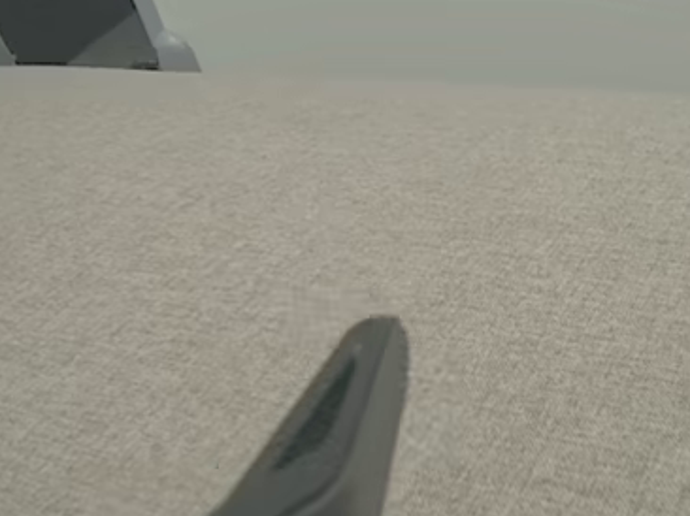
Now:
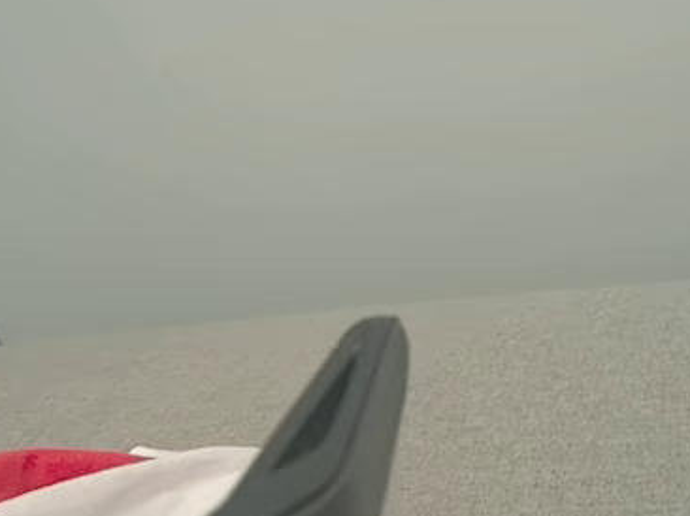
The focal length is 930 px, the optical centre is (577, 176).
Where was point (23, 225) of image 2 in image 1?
out of view
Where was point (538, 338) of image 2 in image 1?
out of view
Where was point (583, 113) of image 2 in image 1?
out of view
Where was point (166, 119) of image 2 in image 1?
out of view
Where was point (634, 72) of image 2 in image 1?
out of view
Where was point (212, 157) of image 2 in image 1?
out of view
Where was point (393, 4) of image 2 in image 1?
out of view
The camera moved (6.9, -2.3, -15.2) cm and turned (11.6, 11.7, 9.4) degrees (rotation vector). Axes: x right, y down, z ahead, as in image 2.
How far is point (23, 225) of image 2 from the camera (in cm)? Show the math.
Same point in image 1: out of view, so can't triangulate
Depth: about 77.0 cm
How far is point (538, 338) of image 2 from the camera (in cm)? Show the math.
Same point in image 1: out of view, so can't triangulate
Depth: about 42.0 cm
